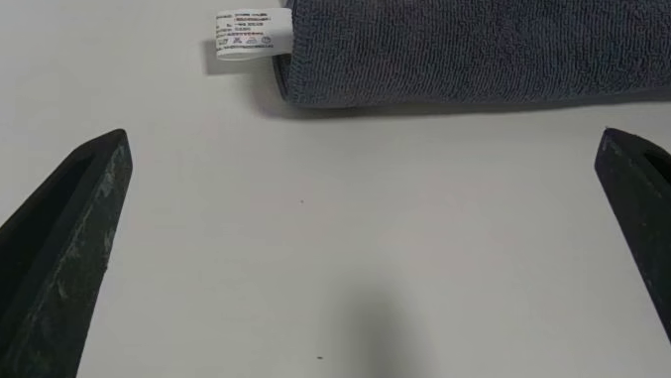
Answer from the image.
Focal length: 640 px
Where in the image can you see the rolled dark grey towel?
(511,35)
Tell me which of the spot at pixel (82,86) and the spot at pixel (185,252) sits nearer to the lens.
spot at pixel (185,252)
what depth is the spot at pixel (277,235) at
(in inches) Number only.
8.5
